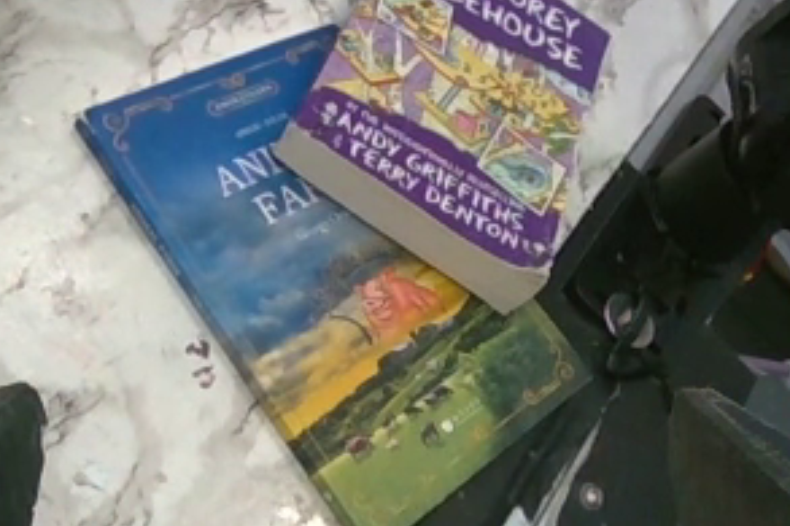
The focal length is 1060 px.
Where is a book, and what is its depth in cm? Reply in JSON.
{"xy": [397, 387], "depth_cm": 44.1}
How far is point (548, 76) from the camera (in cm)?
54.7
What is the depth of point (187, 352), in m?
0.41
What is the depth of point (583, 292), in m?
0.52
